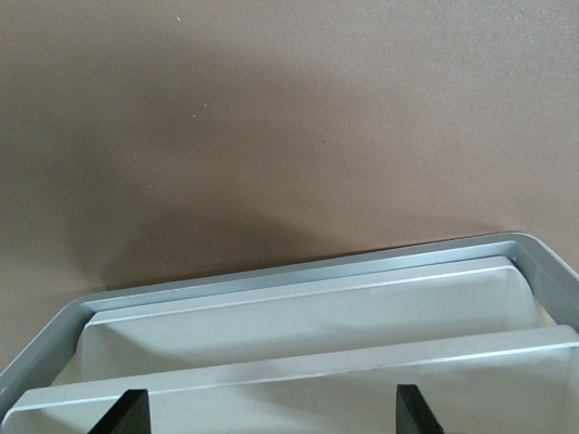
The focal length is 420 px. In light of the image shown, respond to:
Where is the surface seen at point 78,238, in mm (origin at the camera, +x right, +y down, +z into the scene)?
(-129, 13, 259)

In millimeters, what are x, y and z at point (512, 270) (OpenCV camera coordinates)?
(114, 27, 209)

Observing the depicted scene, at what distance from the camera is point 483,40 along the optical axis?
194 mm

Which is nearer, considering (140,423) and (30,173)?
(140,423)

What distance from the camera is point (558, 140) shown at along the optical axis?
8.22 inches

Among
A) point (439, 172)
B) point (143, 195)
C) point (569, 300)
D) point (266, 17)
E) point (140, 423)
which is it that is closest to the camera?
point (140, 423)

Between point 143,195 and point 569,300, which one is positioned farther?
point 143,195

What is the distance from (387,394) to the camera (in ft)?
0.540

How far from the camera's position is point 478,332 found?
221 millimetres

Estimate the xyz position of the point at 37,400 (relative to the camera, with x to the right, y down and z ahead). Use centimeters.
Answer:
(-11.5, 8.4, 18.8)

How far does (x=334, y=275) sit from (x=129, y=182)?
0.127 metres

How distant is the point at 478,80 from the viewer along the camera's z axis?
0.660 feet

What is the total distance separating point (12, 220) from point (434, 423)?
10.20 inches

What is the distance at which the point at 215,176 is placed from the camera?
23.4cm

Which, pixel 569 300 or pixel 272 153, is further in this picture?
pixel 272 153

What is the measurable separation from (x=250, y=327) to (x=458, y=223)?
0.429 feet

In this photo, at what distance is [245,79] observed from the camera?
0.693 ft

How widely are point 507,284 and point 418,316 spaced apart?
0.160 feet

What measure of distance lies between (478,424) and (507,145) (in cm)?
13.5

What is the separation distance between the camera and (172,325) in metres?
0.242

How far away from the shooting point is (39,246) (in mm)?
264

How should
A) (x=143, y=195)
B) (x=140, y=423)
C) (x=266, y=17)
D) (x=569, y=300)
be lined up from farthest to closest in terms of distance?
(x=143, y=195) > (x=266, y=17) > (x=569, y=300) > (x=140, y=423)

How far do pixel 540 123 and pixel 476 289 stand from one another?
0.089 metres
